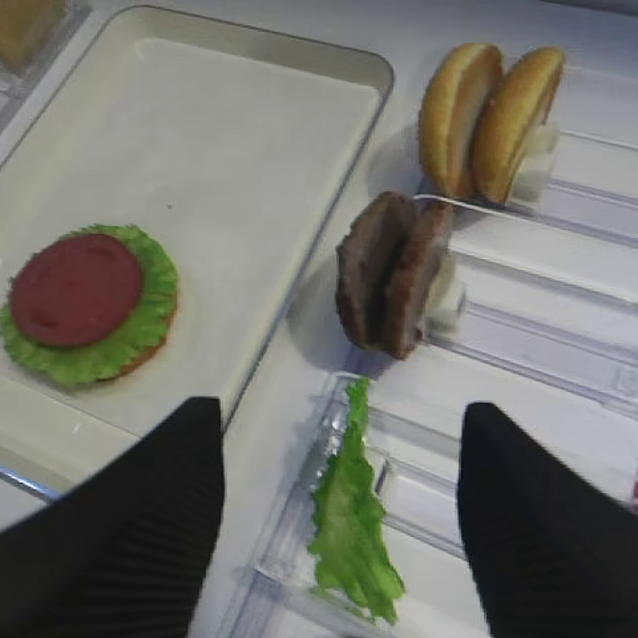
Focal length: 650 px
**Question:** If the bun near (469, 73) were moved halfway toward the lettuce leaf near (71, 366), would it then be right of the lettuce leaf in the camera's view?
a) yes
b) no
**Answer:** a) yes

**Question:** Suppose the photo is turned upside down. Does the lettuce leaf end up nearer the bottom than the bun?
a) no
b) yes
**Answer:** a) no

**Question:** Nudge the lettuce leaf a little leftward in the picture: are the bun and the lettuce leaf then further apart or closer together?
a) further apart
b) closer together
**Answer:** a) further apart

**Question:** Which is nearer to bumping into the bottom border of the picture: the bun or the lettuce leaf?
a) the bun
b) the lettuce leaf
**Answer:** b) the lettuce leaf

